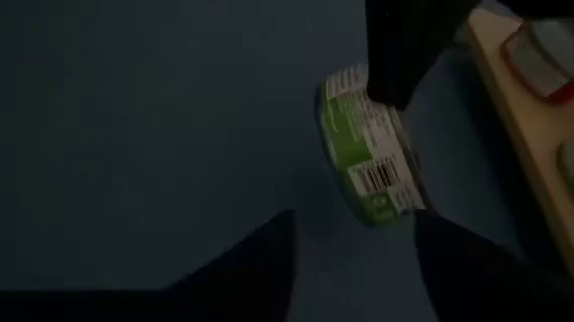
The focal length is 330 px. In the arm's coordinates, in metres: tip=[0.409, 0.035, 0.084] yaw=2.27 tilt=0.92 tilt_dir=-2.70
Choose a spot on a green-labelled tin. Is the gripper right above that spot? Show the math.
Green-labelled tin: pixel (366, 144)
Spot straight below the gripper: (288, 276)
Error right in the picture ≈ 0.006 m
Error up in the picture ≈ 0.033 m
Picture right, in the arm's axes = (cos(yaw), sin(yaw)) = (cos(2.27), sin(2.27)) = (-0.644, 0.765)
Picture up, in the arm's axes = (-sin(yaw), cos(yaw)) = (-0.765, -0.644)
Move = error right * picture right + error up * picture up = 0.006 * (-0.644, 0.765) + 0.033 * (-0.765, -0.644) = (-0.029, -0.017) m
Target = tip + move = (0.409, 0.035) + (-0.029, -0.017) = (0.380, 0.018) m
Distance to move = sqrt((-0.029)^2 + (-0.017)^2) = 0.034 m
Lined up (within 0.02 m)? 0.034 >= 0.02, so no
